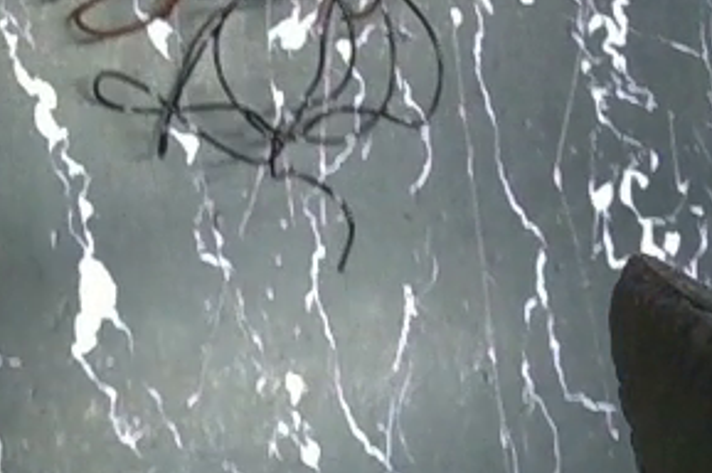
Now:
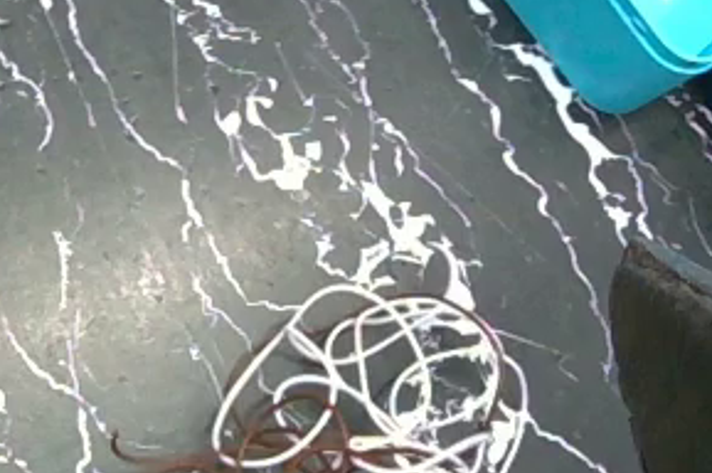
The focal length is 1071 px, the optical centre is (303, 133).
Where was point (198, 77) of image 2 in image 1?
[584, 138]
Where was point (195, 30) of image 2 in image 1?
[596, 82]
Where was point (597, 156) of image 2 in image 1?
out of view
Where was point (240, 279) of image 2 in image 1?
[565, 369]
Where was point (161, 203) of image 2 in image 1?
[513, 273]
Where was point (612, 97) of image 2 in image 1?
out of view
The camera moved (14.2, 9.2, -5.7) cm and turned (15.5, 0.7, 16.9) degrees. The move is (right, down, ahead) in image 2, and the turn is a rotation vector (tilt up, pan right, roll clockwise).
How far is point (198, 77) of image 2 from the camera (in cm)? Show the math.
Match in image 1: (584, 138)
Lens distortion: small
Without the rotation = (584, 138) rotated by (-15.5, -0.7, -16.9) degrees = (610, 346)
Shift in x = 610 − 198 = 412 px
Pixels from centre = 610 − 303 = 307 px
Depth = (focal length × move right − pixels from centre × move ahead) ÷ shift = (1071 × 14.2 − 307 × (-5.7)) ÷ 412 = (15208.2 − (-1749.9)) ÷ 412 = 16958.1 ÷ 412 = 41.2 cm
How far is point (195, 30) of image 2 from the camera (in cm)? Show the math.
Match in image 1: (596, 82)
Lens distortion: small
Without the rotation = (596, 82) rotated by (-15.5, -0.7, -16.9) degrees = (601, 288)
Shift in x = 601 − 195 = 406 px
Pixels from centre = 601 − 303 = 298 px
Depth = (focal length × move right − pixels from centre × move ahead) ÷ shift = (1071 × 14.2 − 298 × (-5.7)) ÷ 406 = (15208.2 − (-1698.6)) ÷ 406 = 16906.8 ÷ 406 = 41.6 cm
